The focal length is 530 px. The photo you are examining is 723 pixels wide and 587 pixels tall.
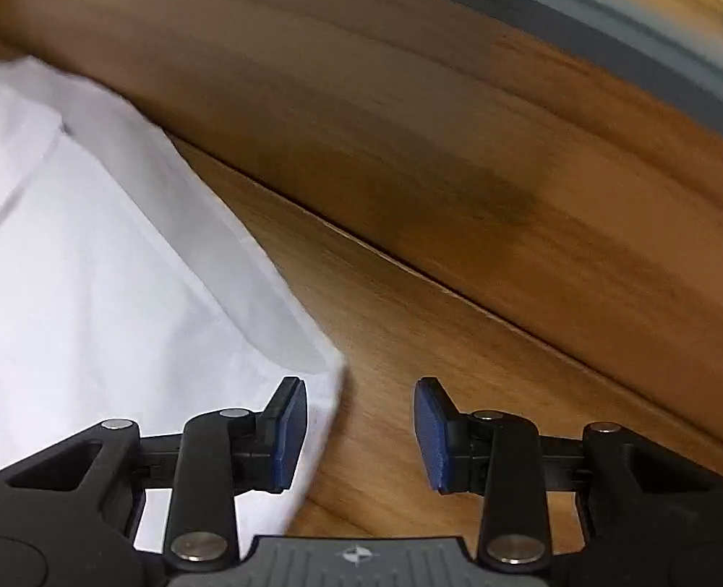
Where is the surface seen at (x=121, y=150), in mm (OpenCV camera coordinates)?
(-118, -69, 238)

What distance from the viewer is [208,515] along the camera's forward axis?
0.214ft

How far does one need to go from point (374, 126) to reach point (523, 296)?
3.33 inches

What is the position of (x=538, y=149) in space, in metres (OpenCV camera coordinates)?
(0.050, -0.040, 0.141)

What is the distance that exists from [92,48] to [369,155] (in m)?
0.170

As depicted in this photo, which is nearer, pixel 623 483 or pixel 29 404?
pixel 623 483

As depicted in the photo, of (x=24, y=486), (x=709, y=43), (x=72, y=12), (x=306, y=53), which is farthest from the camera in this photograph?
(x=72, y=12)

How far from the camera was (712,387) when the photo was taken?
169 mm

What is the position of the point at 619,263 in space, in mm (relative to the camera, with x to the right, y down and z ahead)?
(81, -9, 155)

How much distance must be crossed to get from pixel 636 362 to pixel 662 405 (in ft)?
0.102

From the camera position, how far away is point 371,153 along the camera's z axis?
0.185 m

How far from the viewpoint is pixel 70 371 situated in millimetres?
192

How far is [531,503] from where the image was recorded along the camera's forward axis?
0.226 ft

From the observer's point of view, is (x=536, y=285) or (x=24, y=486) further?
(x=536, y=285)

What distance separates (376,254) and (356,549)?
0.579 feet

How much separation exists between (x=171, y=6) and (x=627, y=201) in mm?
176

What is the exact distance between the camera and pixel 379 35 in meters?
0.140

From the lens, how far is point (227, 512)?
0.066 metres

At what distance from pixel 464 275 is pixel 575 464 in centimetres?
12.9

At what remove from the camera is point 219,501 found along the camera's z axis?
69 millimetres

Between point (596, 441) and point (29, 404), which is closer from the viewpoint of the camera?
point (596, 441)

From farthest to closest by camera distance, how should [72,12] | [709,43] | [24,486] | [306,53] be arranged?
[72,12]
[306,53]
[709,43]
[24,486]

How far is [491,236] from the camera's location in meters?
0.182
